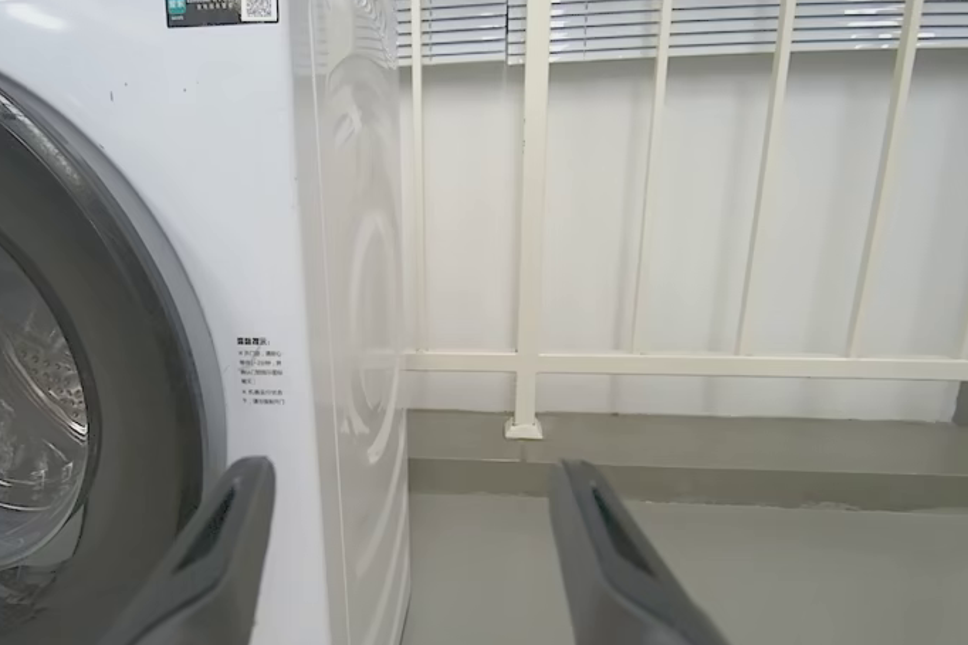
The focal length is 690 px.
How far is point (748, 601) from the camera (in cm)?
108.4
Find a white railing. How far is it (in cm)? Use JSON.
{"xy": [967, 370], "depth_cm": 137.8}
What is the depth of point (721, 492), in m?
1.38
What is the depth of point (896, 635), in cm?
98.3
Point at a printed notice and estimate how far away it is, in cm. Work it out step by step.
Location: (260, 360)
Edges: (259, 338), (262, 406)
Apparent size = √((262 - 259)² + (406 - 338)²) = 68 px
True size ≈ 5.0 cm
Distance from the camera = focal length · true size / apparent size = 690 · 5.0 / 68 = 50.7 cm
